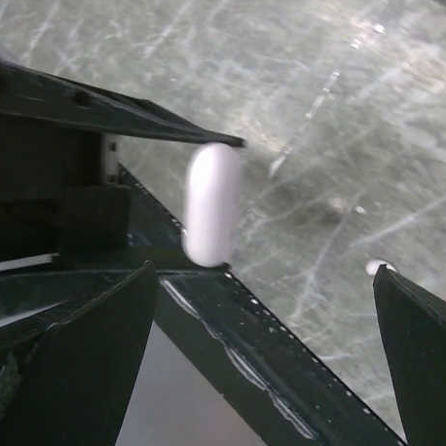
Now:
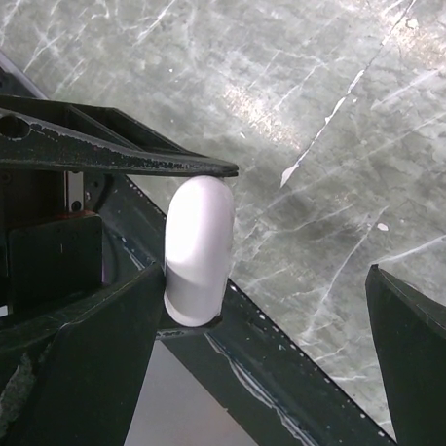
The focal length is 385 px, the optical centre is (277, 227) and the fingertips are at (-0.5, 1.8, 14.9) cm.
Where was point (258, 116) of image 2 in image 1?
[249, 115]
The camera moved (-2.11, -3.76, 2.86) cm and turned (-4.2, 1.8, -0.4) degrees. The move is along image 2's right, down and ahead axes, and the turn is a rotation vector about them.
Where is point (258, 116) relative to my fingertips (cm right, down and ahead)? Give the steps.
Match in image 1: (249, 115)
Lens distortion: small
With the camera's turn undone = (249, 115) rotated by (4.2, -1.8, 0.4) degrees = (237, 83)
Parallax in y = 83 − 116 = -33 px
Pixels from centre = 83 − 227 = -144 px
Depth = (focal length × move down − pixels from centre × move ahead) ÷ parallax = (385 × (-3.76) − (-144) × 2.86) ÷ (-33) = (-1447.6 − (-411.84)) ÷ (-33) = -1035.76 ÷ (-33) = 31.4 cm
Right of the camera = (x − centre x) × depth ÷ focal length = (258 − 277) × 31.4 ÷ 385 = -1.5 cm
Down from the camera = (y − centre y) × depth ÷ focal length = (116 − 227) × 31.4 ÷ 385 = -9.1 cm
Offset = (right, down, depth) − fingertips = (-1.5, -9.1, 31.4) − (-0.5, 1.8, 14.9) = (-1.0, -10.9, 16.5) cm
Would closing now pinch that exact spot? no
